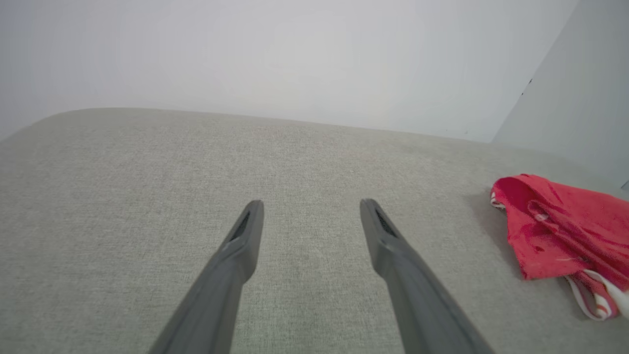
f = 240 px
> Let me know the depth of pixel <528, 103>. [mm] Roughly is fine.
684 mm
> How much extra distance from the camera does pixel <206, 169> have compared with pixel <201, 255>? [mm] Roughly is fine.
84 mm
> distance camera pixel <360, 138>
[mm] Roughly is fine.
393 mm
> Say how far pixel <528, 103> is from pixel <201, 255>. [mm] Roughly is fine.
900 mm
